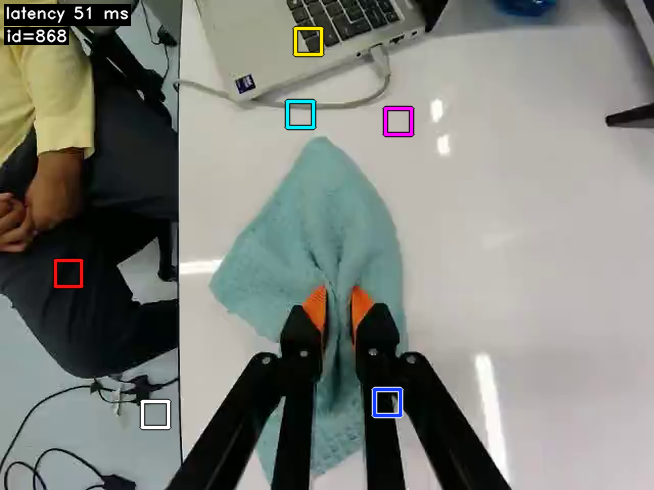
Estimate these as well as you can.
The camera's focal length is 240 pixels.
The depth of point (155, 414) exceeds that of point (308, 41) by 28 inches.
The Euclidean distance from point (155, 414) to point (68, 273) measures 32 inches.
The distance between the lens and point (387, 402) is 4 inches.
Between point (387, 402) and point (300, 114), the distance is 11 inches.
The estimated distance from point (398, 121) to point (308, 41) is 5 inches.
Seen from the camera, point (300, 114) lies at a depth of 10 inches.
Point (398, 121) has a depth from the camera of 10 inches.
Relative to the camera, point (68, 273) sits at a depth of 17 inches.
